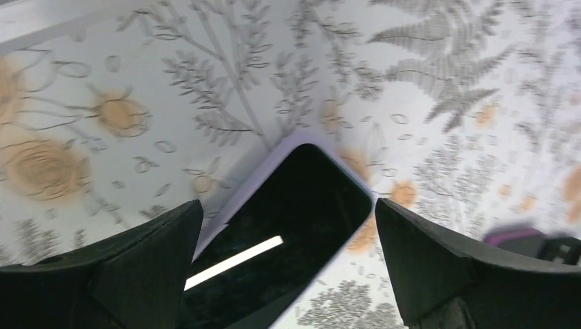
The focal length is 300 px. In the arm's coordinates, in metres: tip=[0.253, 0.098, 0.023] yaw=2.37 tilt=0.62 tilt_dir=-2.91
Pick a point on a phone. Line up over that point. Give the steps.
Phone: at (303, 212)
Where the gripper would land: (282, 198)
Gap right in the image ≈ 0.012 m
Gap up in the image ≈ -0.009 m
Image right, in the arm's axes = (cos(yaw), sin(yaw)) = (cos(2.37), sin(2.37)) = (-0.717, 0.697)
Image up, in the arm's axes = (-sin(yaw), cos(yaw)) = (-0.697, -0.717)
Move = gap right · image right + gap up · image up = 0.012 · (-0.717, 0.697) + (-0.009) · (-0.697, -0.717) = (-0.002, 0.015) m
Goal = tip + move = (0.253, 0.098) + (-0.002, 0.015) = (0.251, 0.113) m
Distance to move = √((-0.002)² + 0.015²) = 0.015 m
Already lined up (within 0.02 m)? 0.015 < 0.02, so yes
